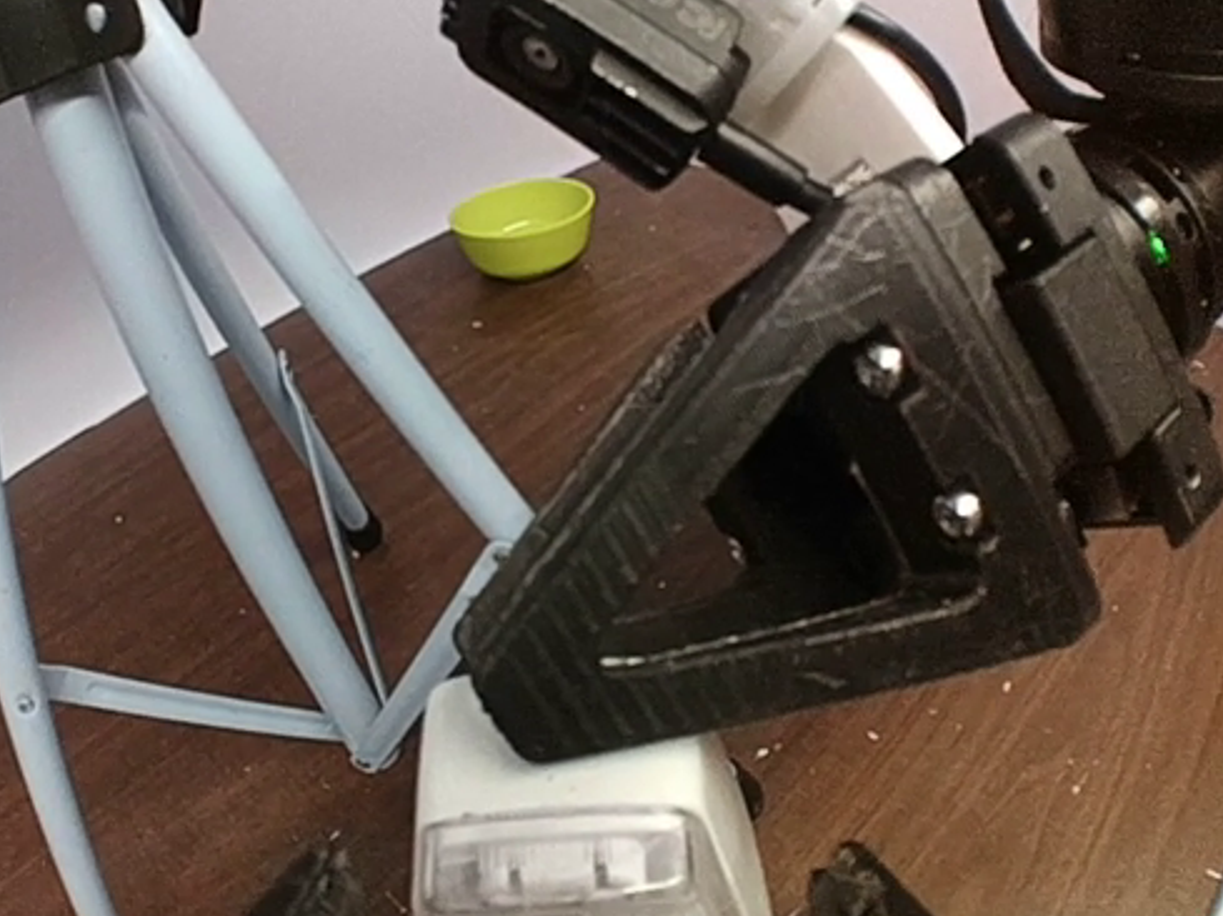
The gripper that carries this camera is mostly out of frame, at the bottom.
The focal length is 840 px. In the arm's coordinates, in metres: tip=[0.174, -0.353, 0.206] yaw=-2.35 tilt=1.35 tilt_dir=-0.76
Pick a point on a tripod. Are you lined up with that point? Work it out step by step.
Tripod: pixel (63, 26)
Where the gripper would land if it went straight down: (586, 890)
Gap right in the image ≈ -0.091 m
Gap up in the image ≈ 0.109 m
Image right, in the arm's axes = (cos(yaw), sin(yaw)) = (cos(-2.35), sin(-2.35)) = (-0.703, -0.711)
Image up, in the arm's axes = (-sin(yaw), cos(yaw)) = (0.711, -0.703)
Move = gap right · image right + gap up · image up = -0.091 · (-0.703, -0.711) + 0.109 · (0.711, -0.703) = (0.141, -0.012) m
Target = tip + move = (0.174, -0.353) + (0.141, -0.012) = (0.315, -0.365) m
Length of the move = √(0.141² + (-0.012)²) = 0.142 m
Lined up (within 0.02 m)? 0.142 ≥ 0.02, so no
